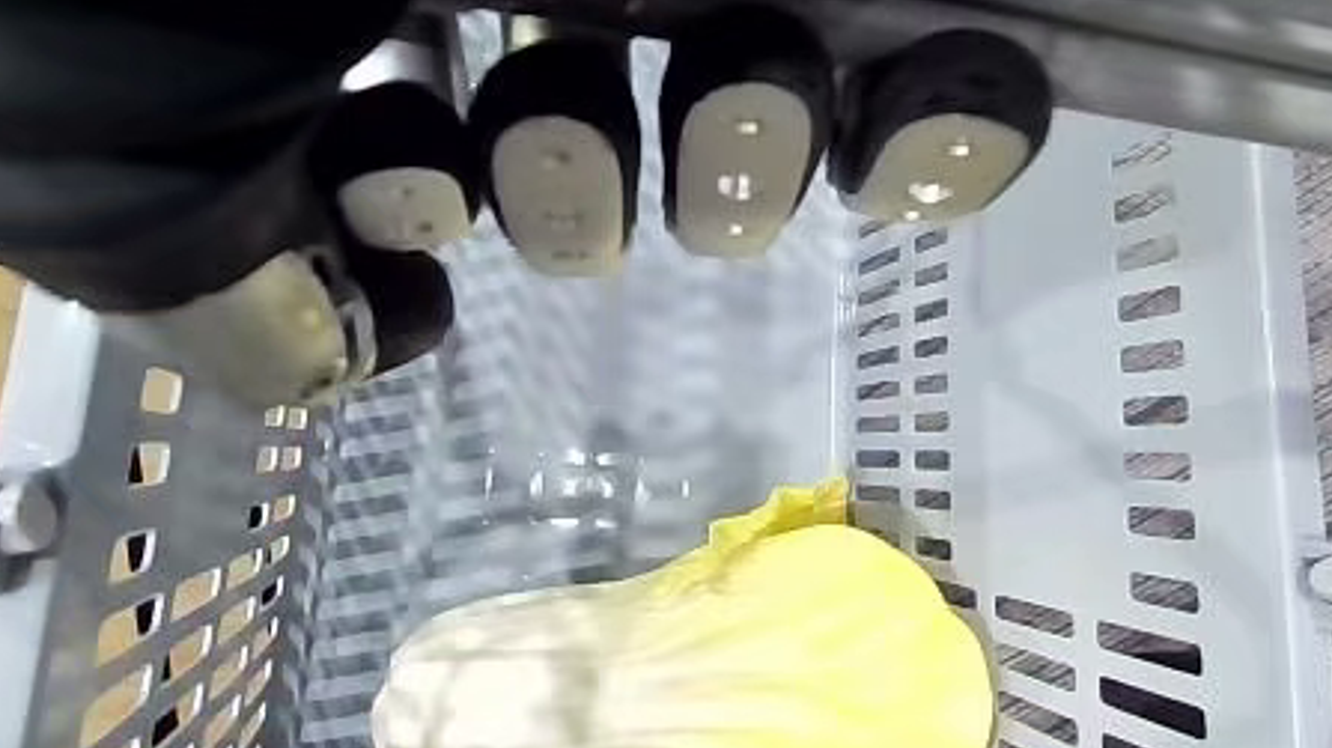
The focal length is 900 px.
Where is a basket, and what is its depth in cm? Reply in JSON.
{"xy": [1059, 385], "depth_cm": 24.3}
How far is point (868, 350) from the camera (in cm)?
34.3
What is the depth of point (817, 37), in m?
0.086
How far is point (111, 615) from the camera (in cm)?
17.0
